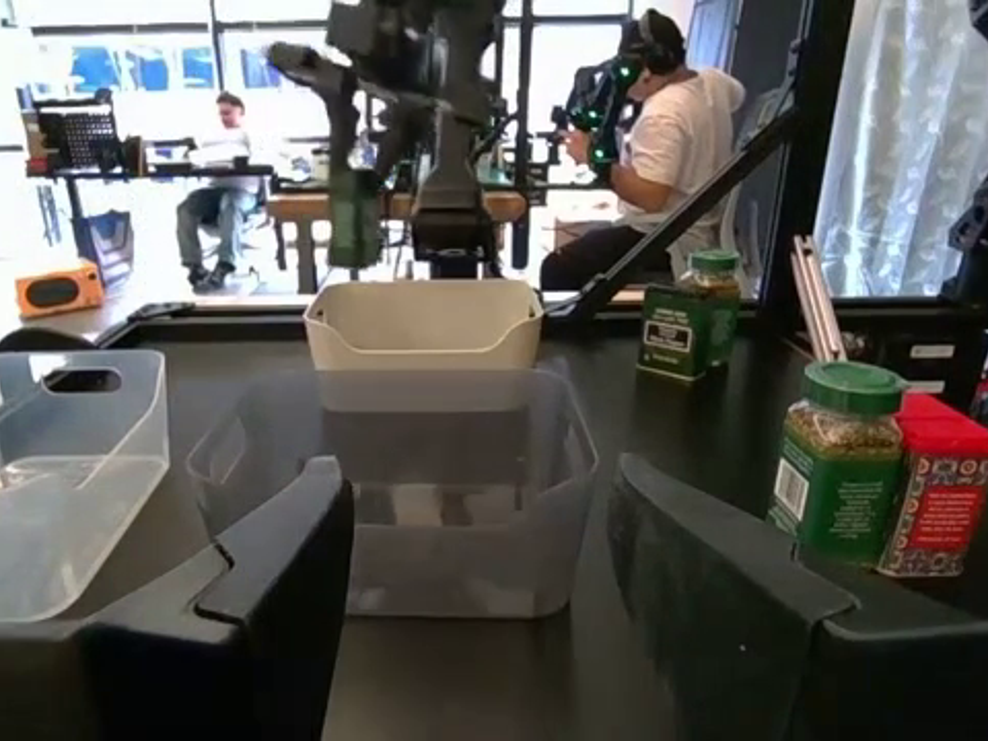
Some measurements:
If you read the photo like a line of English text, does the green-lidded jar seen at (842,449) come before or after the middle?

after

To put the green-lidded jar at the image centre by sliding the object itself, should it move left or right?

left

